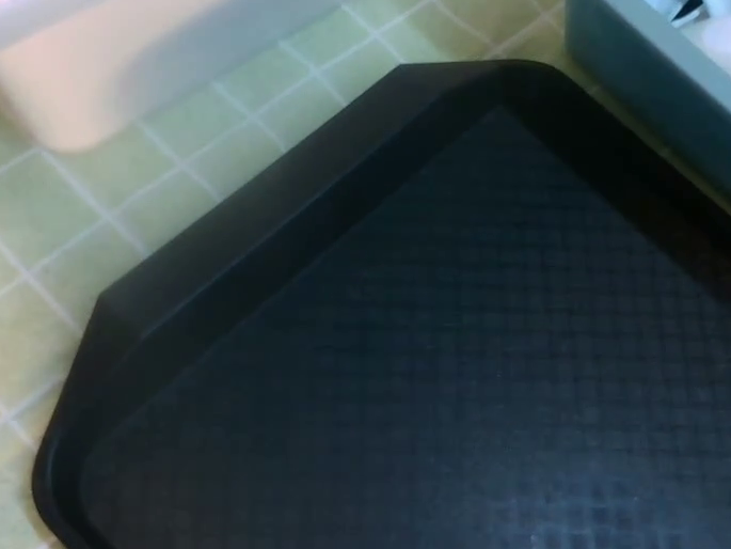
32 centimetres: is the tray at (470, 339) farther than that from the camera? Yes.
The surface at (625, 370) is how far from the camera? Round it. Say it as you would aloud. Forty-two centimetres.
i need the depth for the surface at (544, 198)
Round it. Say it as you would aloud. Forty-six centimetres.
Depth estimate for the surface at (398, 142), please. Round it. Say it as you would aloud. Forty-three centimetres.
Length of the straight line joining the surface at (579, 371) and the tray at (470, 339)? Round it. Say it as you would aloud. Five centimetres.
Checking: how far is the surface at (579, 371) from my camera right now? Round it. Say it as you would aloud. Forty-two centimetres.
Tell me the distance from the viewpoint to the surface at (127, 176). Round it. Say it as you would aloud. Forty-five centimetres.
